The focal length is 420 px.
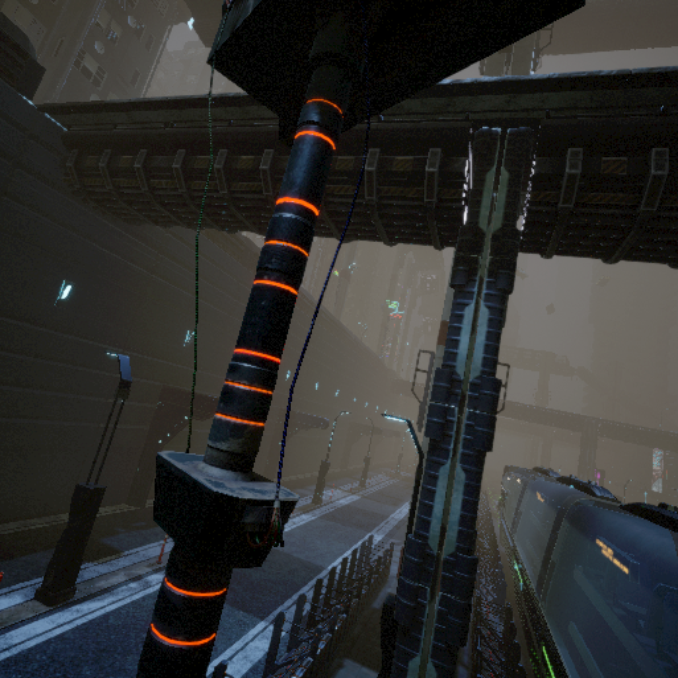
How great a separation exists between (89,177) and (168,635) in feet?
45.5

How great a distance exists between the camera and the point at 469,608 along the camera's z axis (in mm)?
7218

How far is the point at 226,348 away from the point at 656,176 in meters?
19.8

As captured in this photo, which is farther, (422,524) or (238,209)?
(238,209)

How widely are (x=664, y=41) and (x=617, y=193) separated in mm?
41129

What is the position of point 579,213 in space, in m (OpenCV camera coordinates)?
(4.76, -2.52, 8.28)

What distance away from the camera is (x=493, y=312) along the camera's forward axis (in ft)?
26.4

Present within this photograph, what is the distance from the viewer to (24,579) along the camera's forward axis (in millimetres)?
10536

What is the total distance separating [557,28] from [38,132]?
4168 centimetres

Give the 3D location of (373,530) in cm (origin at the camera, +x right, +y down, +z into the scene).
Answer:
(180, 1001, 2321)

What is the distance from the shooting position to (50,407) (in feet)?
45.5

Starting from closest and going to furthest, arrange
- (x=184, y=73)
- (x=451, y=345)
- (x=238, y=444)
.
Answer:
1. (x=238, y=444)
2. (x=451, y=345)
3. (x=184, y=73)

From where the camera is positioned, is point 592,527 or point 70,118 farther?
point 70,118

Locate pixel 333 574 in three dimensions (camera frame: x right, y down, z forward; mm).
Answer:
(-161, 6616, 12563)

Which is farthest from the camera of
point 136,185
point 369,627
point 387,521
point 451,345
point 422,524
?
point 387,521

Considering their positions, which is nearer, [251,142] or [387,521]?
[251,142]

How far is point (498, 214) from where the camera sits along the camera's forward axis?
27.7ft

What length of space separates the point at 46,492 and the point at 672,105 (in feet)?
64.9

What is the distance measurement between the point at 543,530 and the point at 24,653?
13.2 m

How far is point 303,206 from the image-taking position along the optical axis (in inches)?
94.3

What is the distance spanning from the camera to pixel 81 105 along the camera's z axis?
11.4 metres

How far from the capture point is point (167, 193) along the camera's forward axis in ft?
38.2

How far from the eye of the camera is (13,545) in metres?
12.1
